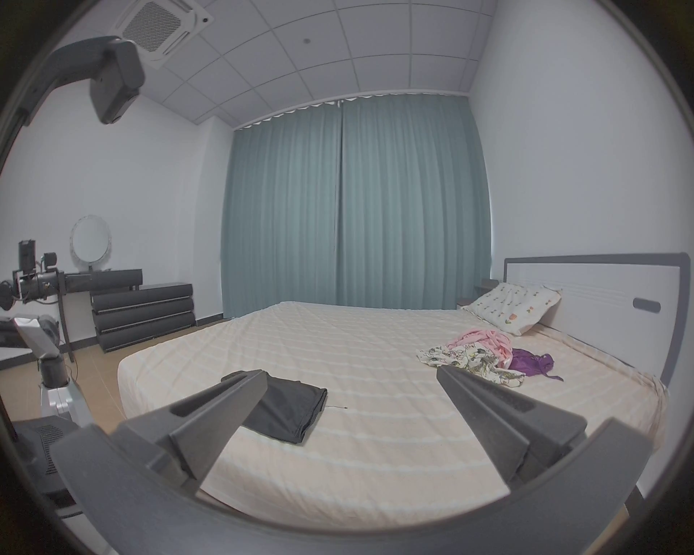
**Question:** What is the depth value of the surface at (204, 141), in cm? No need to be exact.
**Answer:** Approx. 181 cm

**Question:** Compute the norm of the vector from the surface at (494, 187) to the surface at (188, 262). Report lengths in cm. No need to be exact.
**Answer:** Approx. 356 cm

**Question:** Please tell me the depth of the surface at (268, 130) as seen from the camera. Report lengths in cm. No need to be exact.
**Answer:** Approx. 208 cm

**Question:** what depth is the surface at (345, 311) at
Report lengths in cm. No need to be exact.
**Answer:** Approx. 147 cm

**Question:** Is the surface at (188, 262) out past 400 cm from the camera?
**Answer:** No

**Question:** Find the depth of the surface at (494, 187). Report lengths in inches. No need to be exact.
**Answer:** Approx. 57 in

